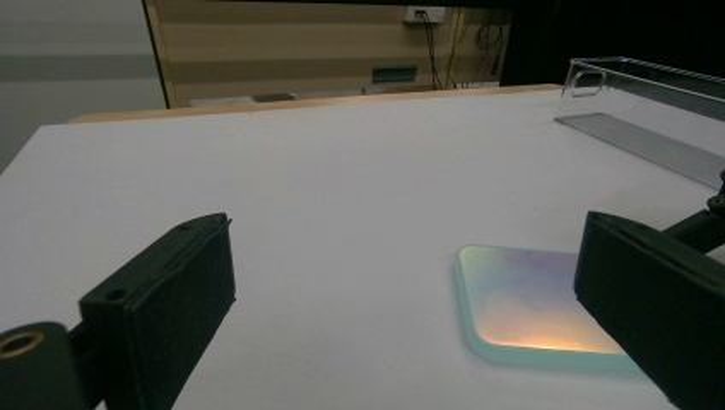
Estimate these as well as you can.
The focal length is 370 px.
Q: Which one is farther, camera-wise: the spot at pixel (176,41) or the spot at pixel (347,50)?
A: the spot at pixel (347,50)
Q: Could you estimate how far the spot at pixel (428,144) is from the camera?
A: approx. 38 centimeters
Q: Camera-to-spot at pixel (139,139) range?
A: approx. 35 centimeters
